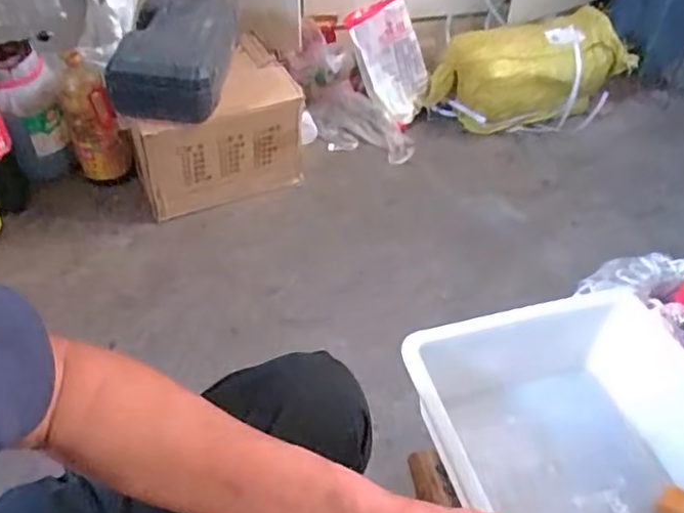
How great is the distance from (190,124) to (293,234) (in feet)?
1.008

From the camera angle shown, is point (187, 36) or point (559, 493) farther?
point (187, 36)

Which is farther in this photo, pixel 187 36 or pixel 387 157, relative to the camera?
pixel 387 157

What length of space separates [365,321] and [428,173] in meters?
0.422

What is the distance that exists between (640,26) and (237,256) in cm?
120.5

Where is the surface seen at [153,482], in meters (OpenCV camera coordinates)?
(-0.119, 0.142, 0.372)

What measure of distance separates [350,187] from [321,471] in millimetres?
1126

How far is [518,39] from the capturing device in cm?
145.4

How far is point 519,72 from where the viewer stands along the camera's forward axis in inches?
55.44

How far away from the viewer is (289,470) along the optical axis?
0.355 m

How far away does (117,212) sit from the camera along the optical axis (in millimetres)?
1303

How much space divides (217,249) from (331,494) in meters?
0.957

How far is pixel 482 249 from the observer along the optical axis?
4.137ft

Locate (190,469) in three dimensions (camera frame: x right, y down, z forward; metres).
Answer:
(-0.093, 0.130, 0.365)

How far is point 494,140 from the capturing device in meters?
1.522

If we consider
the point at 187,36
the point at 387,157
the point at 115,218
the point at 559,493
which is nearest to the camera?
the point at 559,493

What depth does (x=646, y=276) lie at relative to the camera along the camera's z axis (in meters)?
0.843

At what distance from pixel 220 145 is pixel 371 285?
401 mm

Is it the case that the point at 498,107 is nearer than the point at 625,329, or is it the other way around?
the point at 625,329

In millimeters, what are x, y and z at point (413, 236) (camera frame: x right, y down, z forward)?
(144, -40, 1315)

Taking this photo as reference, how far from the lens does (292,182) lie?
1344mm

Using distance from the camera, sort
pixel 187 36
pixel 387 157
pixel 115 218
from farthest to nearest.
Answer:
pixel 387 157, pixel 115 218, pixel 187 36

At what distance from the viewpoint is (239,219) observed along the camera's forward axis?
128.3 cm
